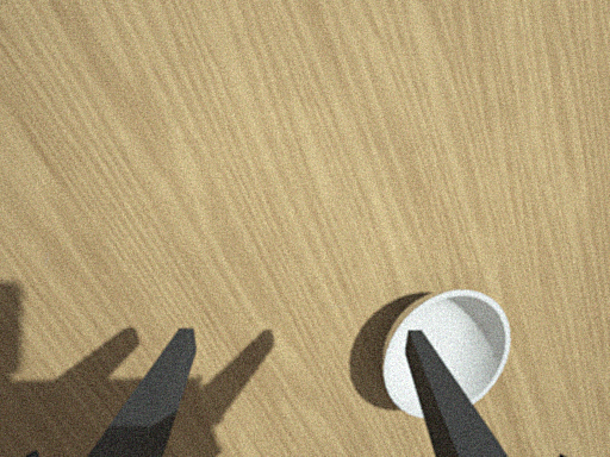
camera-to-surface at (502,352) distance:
22.5 centimetres
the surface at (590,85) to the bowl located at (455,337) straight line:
16.8 centimetres
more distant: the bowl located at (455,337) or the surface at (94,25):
the bowl located at (455,337)
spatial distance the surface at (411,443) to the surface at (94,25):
29.2 centimetres
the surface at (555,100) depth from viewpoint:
22.1 centimetres
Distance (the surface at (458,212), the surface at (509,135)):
5.2 centimetres
